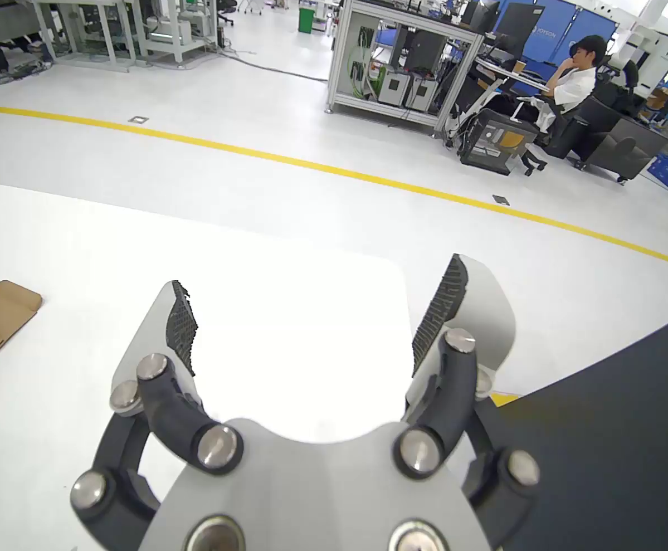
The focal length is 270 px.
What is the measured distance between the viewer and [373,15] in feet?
6.79

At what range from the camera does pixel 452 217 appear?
5.933 ft

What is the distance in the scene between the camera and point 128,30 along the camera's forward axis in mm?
2662

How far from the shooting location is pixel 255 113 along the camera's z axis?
2.33 meters

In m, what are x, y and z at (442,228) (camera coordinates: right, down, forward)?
(0.671, -0.287, 1.695)

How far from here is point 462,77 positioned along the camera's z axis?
91.44 inches

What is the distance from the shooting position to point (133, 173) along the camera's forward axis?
1522 mm

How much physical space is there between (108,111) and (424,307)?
2.79m

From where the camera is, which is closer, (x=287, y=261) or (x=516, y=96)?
(x=287, y=261)

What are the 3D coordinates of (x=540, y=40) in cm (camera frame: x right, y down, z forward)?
(409.9, -465.1, 484.1)

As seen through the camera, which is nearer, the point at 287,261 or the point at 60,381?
the point at 60,381

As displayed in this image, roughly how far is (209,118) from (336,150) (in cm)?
109.7

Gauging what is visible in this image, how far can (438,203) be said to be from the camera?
1.89m

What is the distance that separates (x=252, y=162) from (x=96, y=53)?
10.101 feet

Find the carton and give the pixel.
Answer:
(2, 313)

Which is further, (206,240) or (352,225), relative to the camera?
(352,225)

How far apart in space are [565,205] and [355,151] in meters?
1.91

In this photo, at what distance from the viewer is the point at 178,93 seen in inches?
93.50
